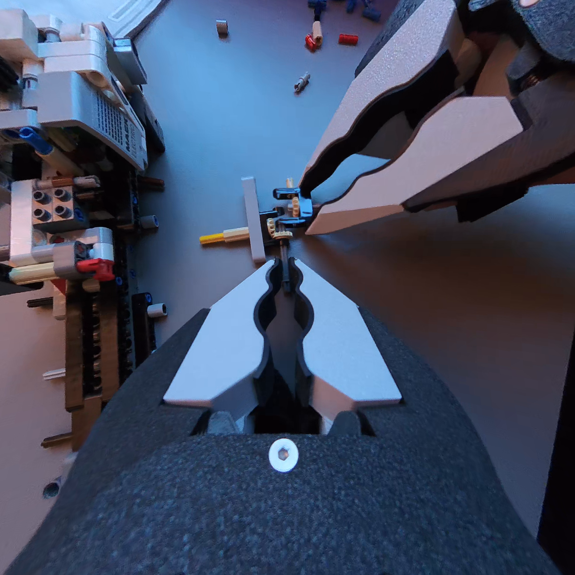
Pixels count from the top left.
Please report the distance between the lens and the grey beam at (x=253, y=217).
0.149 m

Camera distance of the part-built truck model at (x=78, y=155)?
0.111 m

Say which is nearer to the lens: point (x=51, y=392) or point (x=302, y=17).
Point (x=51, y=392)

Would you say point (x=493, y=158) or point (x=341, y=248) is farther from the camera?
Point (x=341, y=248)

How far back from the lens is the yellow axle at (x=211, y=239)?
0.150 m

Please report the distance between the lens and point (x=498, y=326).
0.156 m

